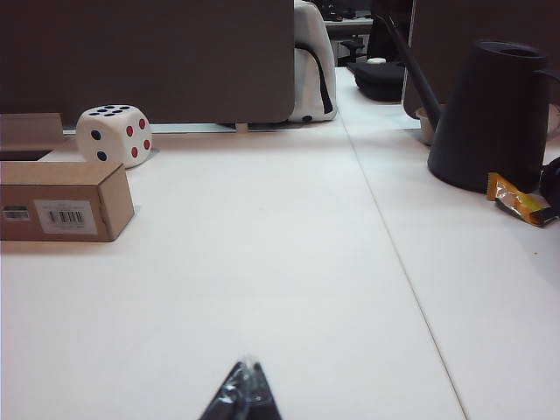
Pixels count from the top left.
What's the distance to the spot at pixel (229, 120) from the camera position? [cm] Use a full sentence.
From the viewpoint of this photo, the spot at pixel (229, 120) is 74.5 centimetres away.
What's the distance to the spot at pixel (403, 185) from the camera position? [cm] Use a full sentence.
From the viewpoint of this photo, the spot at pixel (403, 185) is 54.2 centimetres away.
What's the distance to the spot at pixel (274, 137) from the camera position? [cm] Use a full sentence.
From the viewpoint of this photo, the spot at pixel (274, 137) is 73.7 centimetres away.
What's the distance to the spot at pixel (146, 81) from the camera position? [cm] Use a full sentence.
From the viewpoint of this photo, the spot at pixel (146, 81) is 70.6 centimetres away.
